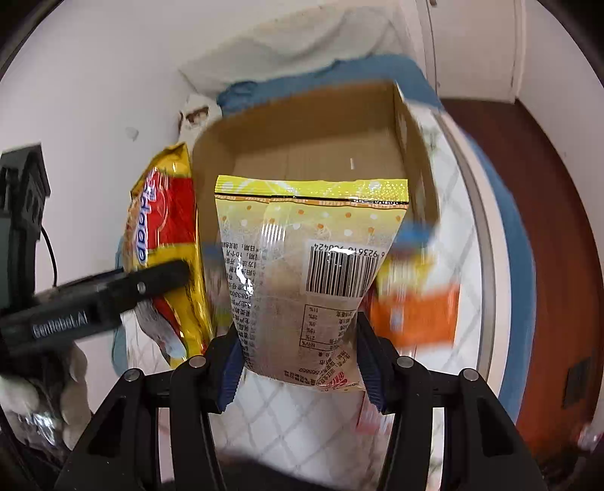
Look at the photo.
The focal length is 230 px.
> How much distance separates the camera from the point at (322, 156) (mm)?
about 329 mm
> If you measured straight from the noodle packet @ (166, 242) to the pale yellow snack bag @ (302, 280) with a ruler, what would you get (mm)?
about 105 mm
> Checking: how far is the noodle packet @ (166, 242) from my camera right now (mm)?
about 143 mm
